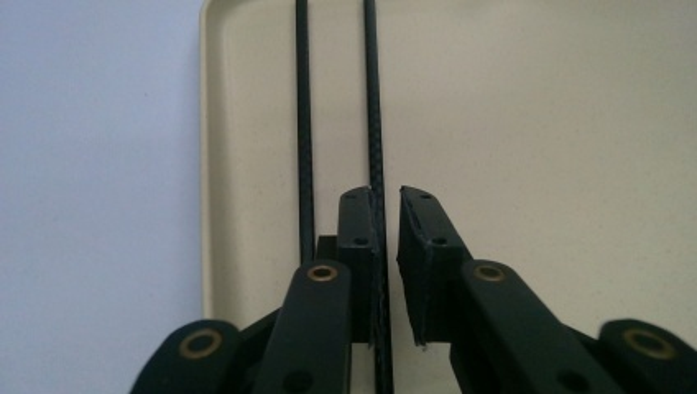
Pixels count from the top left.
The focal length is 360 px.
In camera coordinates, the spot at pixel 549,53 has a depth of 18.0cm.
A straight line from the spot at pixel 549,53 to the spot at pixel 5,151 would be 24.7cm long.
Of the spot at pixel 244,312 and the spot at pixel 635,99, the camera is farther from the spot at pixel 635,99.
